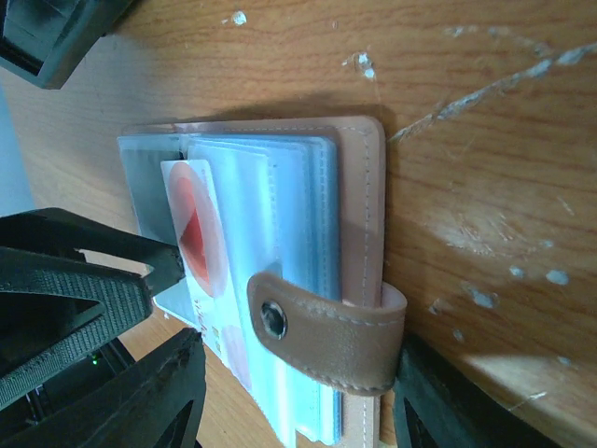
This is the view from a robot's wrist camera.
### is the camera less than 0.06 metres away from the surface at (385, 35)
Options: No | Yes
No

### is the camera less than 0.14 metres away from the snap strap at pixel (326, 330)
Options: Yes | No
Yes

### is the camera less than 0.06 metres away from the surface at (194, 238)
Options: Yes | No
No

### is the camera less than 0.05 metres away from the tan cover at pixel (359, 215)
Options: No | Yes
No

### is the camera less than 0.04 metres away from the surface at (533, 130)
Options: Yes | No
No

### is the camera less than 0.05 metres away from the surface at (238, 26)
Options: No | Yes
No

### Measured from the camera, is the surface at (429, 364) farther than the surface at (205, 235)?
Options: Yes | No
No

